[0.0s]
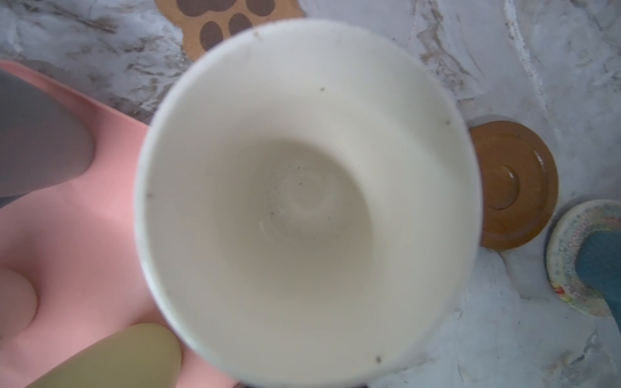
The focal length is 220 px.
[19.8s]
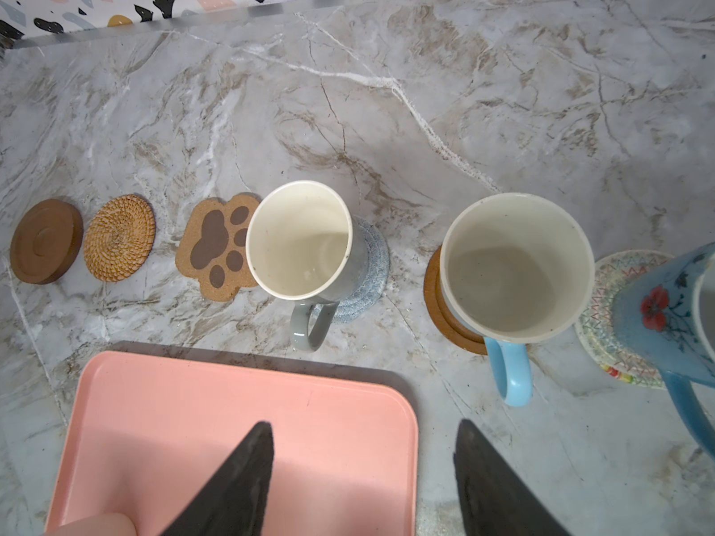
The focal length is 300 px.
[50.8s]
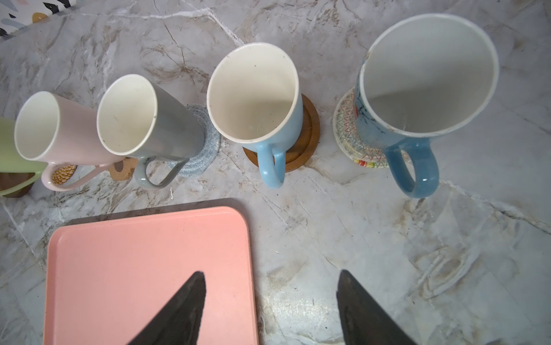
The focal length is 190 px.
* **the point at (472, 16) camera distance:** 0.226 meters.
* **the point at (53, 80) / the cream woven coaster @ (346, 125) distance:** 0.596 meters.
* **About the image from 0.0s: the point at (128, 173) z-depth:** 0.187 meters.
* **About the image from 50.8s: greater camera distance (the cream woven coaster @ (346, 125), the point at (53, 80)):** The point at (53, 80).
